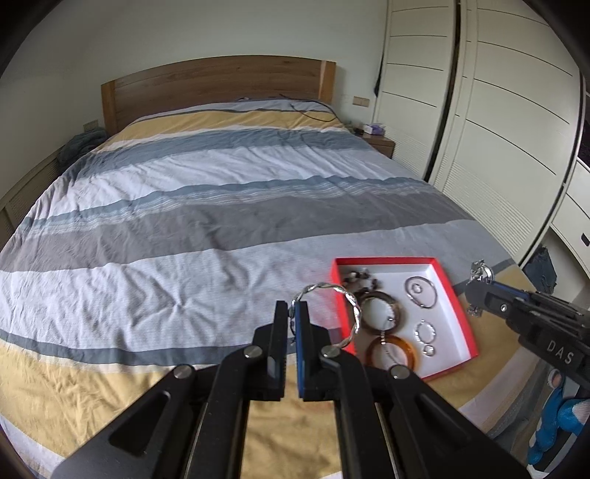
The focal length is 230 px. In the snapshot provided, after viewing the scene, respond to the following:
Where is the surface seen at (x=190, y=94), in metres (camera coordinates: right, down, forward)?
(-0.748, -1.128, 1.255)

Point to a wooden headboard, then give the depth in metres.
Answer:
(221, 88), 1.299 metres

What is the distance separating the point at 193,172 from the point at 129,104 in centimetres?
135.1

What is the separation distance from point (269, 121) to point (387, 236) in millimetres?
1093

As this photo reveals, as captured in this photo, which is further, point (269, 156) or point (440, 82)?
point (440, 82)

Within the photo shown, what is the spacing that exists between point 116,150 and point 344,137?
50.31 inches

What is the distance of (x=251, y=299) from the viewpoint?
32.8cm

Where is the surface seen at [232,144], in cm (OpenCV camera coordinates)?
(-25.2, -44.0, 86.9)

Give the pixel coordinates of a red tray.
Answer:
[447, 283]

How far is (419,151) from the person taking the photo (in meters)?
1.403

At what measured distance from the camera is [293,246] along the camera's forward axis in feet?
1.343

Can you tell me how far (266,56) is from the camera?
1.222 m

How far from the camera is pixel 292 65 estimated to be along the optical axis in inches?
51.60

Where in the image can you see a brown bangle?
[379, 311]

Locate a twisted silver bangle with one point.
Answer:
(349,297)

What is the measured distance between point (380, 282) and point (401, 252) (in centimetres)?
9.5

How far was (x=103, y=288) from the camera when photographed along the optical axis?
11.52 inches

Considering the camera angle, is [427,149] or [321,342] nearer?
[321,342]

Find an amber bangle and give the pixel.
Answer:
[392, 353]

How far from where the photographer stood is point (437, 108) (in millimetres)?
1100

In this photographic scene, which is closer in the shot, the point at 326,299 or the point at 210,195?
the point at 326,299

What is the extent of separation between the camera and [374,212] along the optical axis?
20.32 inches
